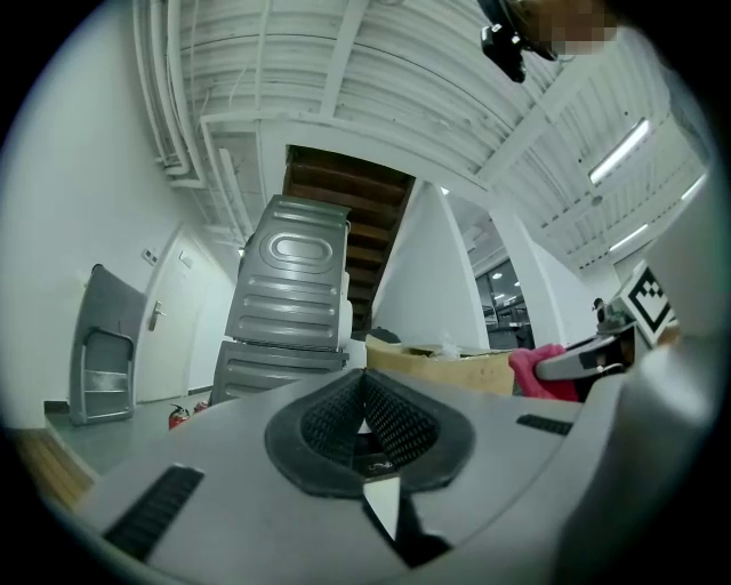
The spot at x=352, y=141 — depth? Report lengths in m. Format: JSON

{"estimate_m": 1.157}

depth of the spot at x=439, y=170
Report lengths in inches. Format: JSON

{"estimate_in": 53.9}

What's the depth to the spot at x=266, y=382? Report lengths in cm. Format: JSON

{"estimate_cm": 55.4}

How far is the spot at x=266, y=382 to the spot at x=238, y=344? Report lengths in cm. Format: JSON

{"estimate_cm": 18.6}

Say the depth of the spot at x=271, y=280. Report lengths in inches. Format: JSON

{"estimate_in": 28.0}

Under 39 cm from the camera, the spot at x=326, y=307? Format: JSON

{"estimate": false}

